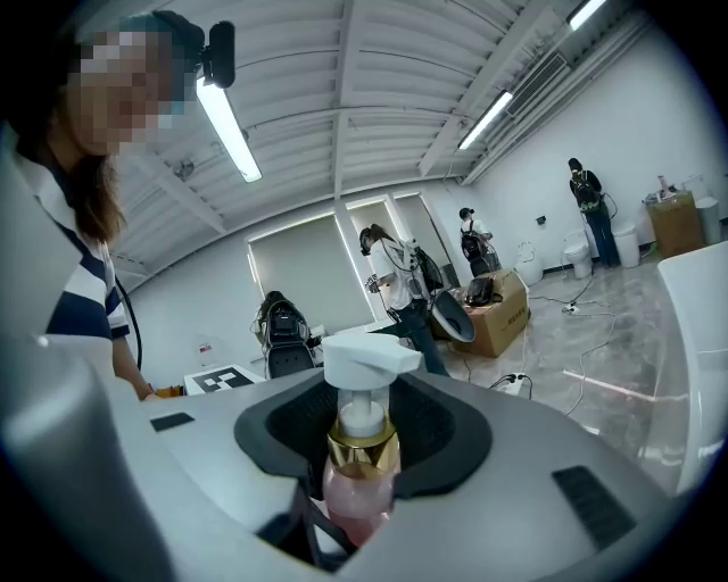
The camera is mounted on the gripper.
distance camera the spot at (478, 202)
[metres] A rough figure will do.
3.38 metres.
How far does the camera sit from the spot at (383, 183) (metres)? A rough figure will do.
It's 2.77 metres away.
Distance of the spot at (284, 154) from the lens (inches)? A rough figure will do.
65 inches, roughly.
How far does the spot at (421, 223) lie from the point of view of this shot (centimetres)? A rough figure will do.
Depth: 319 centimetres.
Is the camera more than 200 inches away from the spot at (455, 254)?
No
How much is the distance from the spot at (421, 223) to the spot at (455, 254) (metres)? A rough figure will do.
approx 0.91 metres
